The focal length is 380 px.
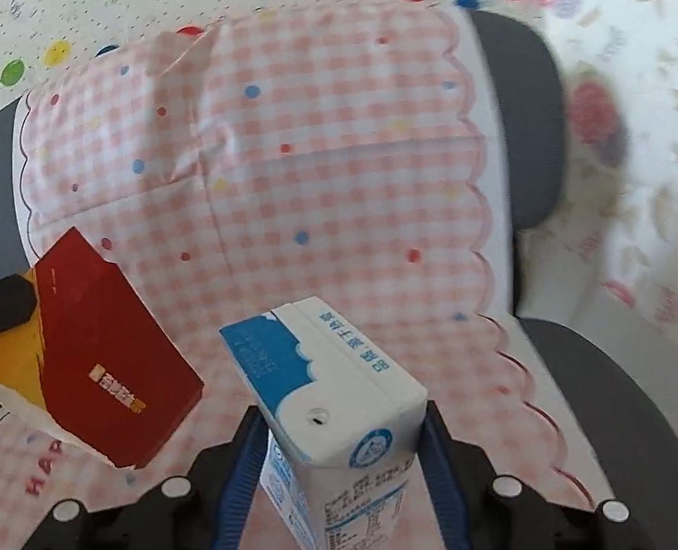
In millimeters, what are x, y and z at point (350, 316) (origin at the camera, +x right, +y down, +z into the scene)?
(12, 45, 413)

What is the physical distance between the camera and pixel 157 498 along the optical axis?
0.212 feet

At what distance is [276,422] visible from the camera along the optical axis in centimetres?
9.0

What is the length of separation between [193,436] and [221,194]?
230mm

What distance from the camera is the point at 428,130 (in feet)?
1.170

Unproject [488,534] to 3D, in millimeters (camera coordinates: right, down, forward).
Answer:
(31, 51, 60)

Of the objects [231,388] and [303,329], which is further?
[231,388]

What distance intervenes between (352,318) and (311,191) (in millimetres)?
142

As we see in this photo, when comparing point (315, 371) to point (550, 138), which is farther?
point (550, 138)

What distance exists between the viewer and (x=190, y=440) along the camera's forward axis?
0.833ft

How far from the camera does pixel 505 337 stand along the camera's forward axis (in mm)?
357

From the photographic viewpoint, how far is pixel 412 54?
344mm

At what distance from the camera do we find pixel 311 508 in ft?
0.300

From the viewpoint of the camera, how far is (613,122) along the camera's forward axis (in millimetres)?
440

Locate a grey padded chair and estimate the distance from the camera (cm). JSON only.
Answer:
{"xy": [644, 401], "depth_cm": 23.9}

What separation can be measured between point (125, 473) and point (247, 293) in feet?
0.776

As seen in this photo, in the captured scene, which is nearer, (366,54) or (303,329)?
(303,329)

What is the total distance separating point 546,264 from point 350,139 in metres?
0.525
